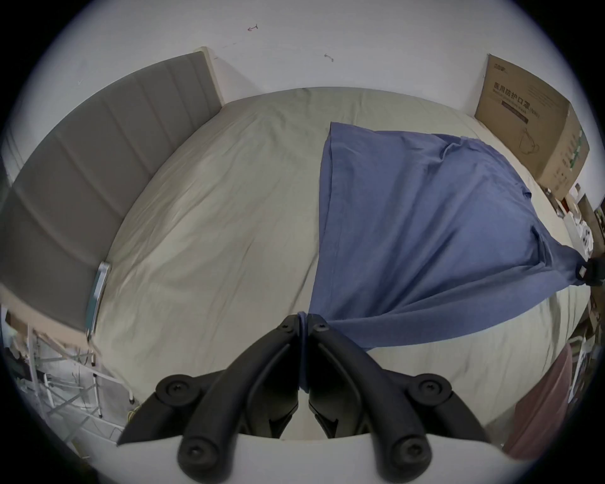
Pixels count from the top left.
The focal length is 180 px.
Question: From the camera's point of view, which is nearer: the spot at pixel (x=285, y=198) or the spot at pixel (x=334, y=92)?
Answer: The spot at pixel (x=285, y=198).

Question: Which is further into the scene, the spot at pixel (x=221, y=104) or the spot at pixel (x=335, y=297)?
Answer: The spot at pixel (x=221, y=104).

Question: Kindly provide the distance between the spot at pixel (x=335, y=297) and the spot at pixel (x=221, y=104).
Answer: 1049 mm.

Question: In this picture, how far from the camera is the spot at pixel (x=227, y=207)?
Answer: 271 mm.

